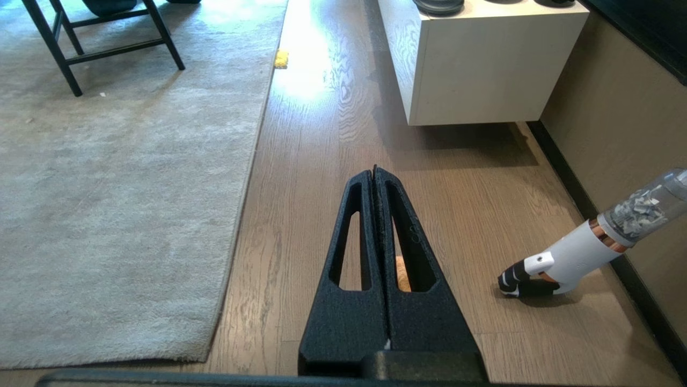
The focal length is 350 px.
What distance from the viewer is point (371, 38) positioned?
1597mm

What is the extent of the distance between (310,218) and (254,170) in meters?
0.258

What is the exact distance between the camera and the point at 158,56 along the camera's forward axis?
151.9 cm

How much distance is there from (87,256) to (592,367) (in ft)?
3.770

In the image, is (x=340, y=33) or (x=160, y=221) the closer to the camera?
(x=160, y=221)

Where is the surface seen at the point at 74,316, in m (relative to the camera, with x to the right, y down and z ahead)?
(-0.586, 0.271, 0.745)

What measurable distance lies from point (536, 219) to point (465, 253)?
0.783 ft

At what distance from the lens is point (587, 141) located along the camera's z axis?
2.819ft

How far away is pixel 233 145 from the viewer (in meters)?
1.105

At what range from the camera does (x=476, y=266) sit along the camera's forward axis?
0.807 metres

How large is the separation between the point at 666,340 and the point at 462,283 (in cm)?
39.1

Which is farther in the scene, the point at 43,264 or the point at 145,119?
the point at 145,119

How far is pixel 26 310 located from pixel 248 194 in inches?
21.78

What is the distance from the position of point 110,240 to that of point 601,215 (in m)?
1.090

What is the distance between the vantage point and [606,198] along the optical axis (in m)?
0.805

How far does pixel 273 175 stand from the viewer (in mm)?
1019

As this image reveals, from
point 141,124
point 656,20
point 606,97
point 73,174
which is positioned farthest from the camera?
point 141,124

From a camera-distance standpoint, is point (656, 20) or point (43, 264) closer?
point (656, 20)

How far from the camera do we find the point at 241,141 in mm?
1121

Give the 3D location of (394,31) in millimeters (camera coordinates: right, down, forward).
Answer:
(170, -524, 1106)

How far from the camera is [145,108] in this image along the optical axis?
4.112 feet

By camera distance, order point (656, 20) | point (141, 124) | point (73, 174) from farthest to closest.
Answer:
point (141, 124) > point (73, 174) > point (656, 20)

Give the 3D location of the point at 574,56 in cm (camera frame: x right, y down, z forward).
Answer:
(61.7, -36.3, 89.2)
